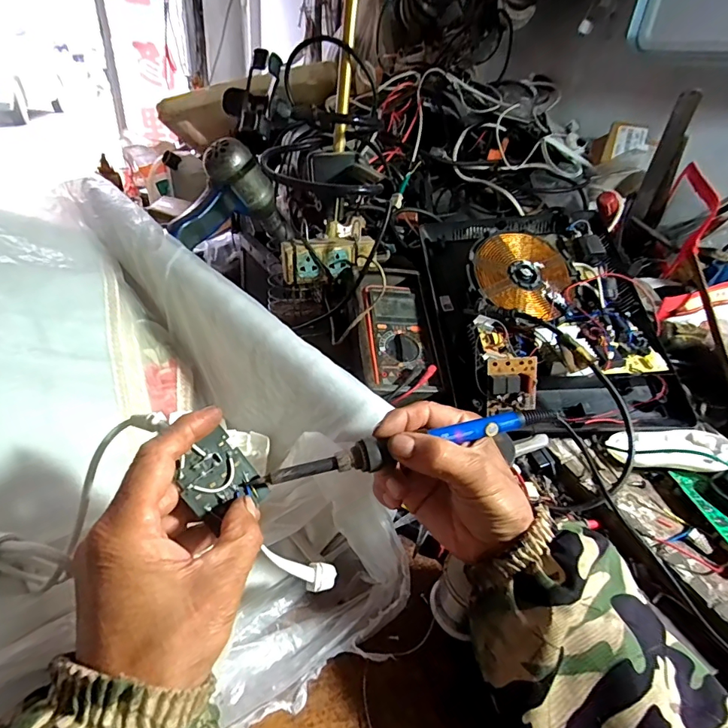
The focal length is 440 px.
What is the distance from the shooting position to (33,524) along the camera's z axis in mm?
270

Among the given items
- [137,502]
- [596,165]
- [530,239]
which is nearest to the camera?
[137,502]

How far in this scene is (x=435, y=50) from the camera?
1310mm

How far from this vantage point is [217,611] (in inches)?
8.20

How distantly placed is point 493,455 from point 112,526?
0.228m

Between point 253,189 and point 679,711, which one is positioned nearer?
point 679,711

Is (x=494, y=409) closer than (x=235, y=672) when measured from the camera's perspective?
No

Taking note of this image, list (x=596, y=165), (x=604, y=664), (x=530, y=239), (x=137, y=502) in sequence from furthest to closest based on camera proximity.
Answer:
(x=596, y=165), (x=530, y=239), (x=604, y=664), (x=137, y=502)

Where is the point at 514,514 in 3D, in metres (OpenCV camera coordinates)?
(0.096, 0.096, 0.280)

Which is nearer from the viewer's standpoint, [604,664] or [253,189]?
[604,664]

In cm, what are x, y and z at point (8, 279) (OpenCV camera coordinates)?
(-33.1, -7.9, 40.8)

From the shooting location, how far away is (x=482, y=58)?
1.203 metres

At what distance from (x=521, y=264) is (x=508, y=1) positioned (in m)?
0.833

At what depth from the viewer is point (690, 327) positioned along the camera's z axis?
64.9cm

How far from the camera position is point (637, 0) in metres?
0.839

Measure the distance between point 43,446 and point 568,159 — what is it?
3.260 feet

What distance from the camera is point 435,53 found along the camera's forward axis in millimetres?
1308

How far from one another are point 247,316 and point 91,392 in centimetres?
14.7

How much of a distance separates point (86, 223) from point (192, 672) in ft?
1.762

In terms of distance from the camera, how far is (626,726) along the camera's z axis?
0.823 feet

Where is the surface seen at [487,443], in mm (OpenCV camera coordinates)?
(86, 55, 304)

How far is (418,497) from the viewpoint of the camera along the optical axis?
1.068ft

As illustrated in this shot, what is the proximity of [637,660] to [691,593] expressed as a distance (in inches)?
6.65
